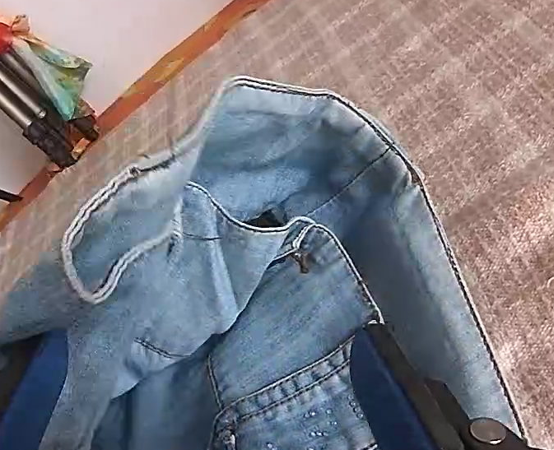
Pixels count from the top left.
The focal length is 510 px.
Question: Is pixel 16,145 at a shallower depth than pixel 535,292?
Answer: No

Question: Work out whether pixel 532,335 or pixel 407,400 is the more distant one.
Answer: Pixel 532,335

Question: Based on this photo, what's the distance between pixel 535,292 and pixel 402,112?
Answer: Approximately 13.4cm

